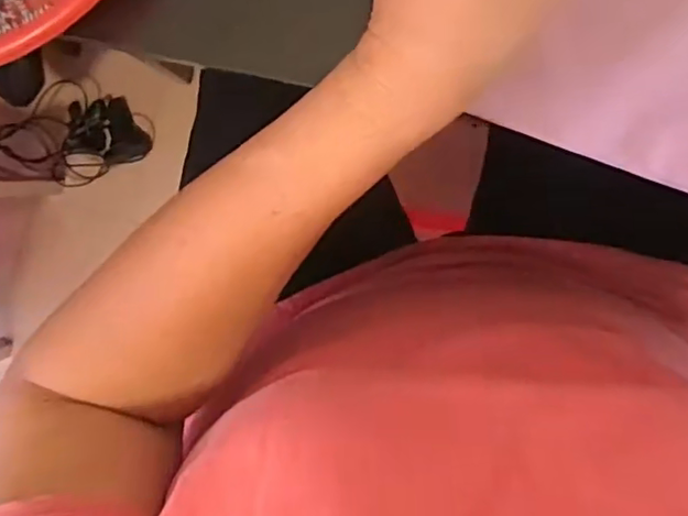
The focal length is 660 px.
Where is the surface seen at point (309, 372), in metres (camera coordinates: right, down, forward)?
(-0.016, 0.048, 0.293)

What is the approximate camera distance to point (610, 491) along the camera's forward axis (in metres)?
0.238

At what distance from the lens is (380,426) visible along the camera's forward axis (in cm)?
25.3

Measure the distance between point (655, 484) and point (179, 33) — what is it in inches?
10.09

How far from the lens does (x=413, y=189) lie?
0.585 m

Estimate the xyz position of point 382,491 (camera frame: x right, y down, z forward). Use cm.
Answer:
(1.1, 7.5, 23.4)

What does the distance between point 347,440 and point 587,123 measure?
162mm

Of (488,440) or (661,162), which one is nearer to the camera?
(488,440)

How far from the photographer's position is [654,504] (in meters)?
0.233

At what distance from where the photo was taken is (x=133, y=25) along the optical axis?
11.29 inches

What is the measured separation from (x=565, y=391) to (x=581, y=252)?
0.215 metres

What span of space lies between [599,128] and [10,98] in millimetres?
849

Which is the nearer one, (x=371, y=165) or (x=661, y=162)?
(x=371, y=165)

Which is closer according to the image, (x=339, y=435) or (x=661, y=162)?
(x=339, y=435)

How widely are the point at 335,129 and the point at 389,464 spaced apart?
0.397ft

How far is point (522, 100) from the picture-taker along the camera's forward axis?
28.2 centimetres

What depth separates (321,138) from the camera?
0.252m

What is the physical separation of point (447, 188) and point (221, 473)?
39.1 cm

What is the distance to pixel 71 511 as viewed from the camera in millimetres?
251

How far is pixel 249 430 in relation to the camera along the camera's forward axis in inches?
10.17

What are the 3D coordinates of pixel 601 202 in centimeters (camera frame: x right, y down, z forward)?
(21.6, -5.0, 58.4)
